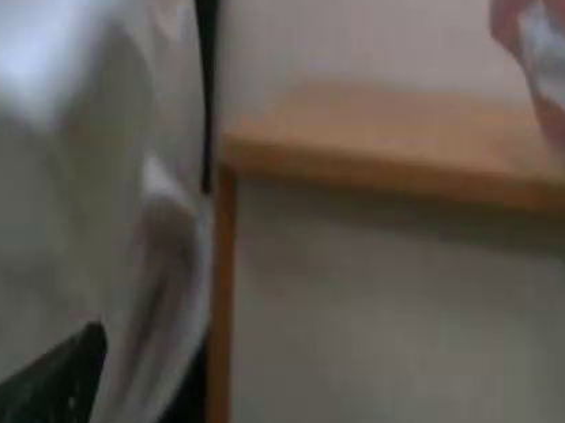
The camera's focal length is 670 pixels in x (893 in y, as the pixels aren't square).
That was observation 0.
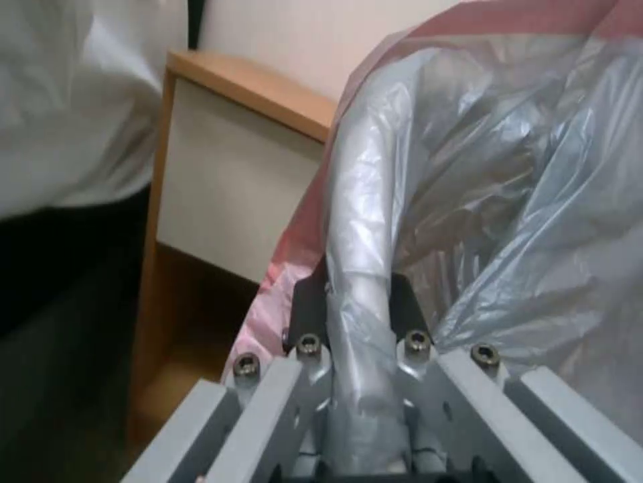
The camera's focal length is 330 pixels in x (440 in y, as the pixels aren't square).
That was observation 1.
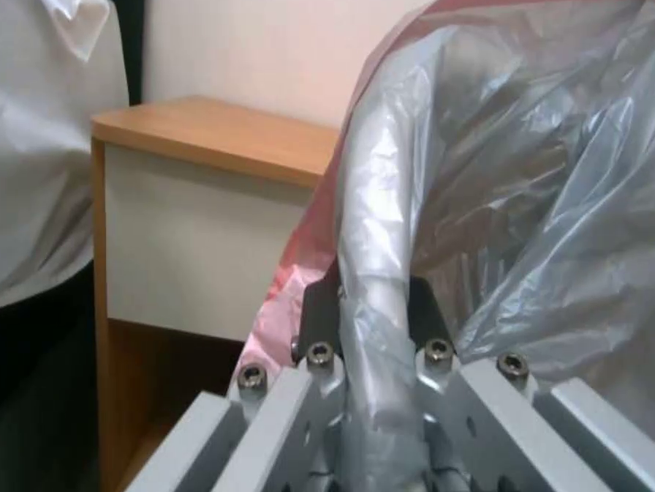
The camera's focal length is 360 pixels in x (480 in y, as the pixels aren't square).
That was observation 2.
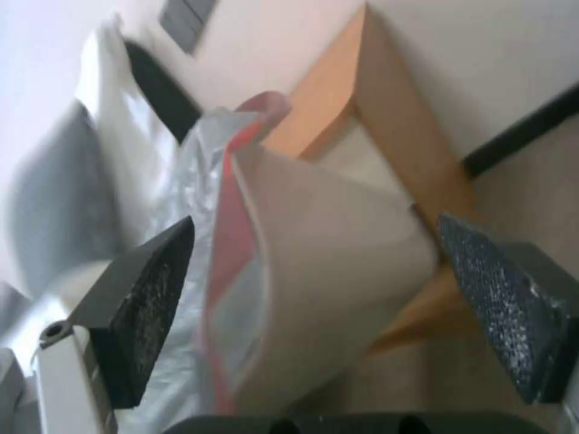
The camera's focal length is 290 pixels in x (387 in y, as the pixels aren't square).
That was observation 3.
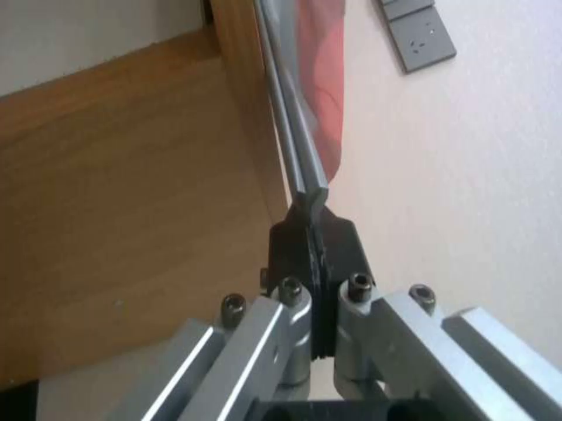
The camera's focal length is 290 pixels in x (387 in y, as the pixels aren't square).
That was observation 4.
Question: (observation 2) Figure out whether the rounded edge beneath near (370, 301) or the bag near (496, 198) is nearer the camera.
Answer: The rounded edge beneath.

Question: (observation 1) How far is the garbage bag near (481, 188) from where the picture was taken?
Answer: 0.161 m.

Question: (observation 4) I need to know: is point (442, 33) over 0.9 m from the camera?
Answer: No.

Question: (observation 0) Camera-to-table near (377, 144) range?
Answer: 0.369 m.

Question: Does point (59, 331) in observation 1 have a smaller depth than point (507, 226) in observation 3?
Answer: Yes.

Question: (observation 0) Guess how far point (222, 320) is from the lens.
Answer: 0.382 m.

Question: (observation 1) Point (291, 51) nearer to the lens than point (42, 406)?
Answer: No.

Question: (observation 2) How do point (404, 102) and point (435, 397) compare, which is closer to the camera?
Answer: Point (435, 397).

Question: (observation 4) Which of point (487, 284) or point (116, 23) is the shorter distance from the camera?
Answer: Point (116, 23).

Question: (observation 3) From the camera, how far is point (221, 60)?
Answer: 0.762 m.

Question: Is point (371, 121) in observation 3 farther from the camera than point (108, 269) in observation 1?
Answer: No.

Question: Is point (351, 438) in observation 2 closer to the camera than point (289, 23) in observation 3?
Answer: Yes.

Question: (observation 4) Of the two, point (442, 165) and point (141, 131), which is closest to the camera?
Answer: Point (141, 131).

